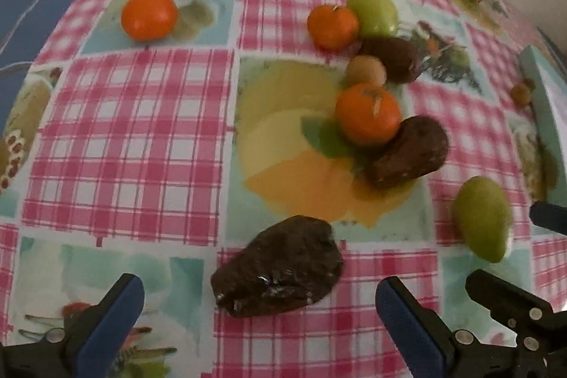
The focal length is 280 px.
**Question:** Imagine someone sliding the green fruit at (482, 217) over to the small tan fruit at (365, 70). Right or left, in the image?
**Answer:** left

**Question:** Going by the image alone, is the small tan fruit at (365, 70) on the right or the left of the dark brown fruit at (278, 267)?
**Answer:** right

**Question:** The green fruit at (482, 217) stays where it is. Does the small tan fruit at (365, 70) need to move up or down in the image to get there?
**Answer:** down

